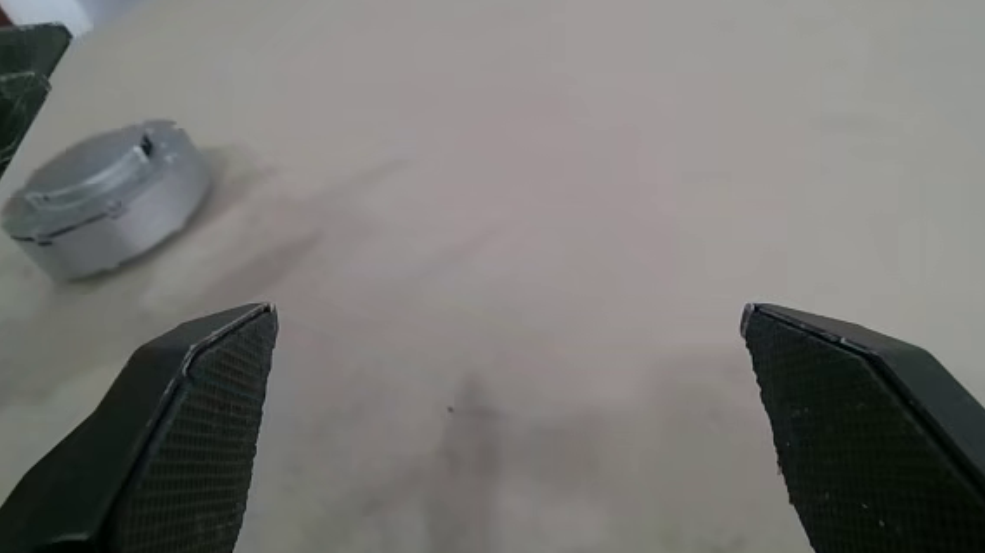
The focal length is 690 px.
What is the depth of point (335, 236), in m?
0.259
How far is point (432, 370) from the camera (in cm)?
19.1
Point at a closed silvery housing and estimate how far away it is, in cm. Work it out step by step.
Position in the image: (108, 198)
Edges: (26, 252), (194, 144)
Apparent span = √((194 − 26)² + (252 − 144)²) = 200 px
Actual span ≈ 7.8 cm
Depth = focal length × actual span ÷ apparent span = 690 × 7.8 ÷ 200 = 26.9 cm
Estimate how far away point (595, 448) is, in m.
0.158
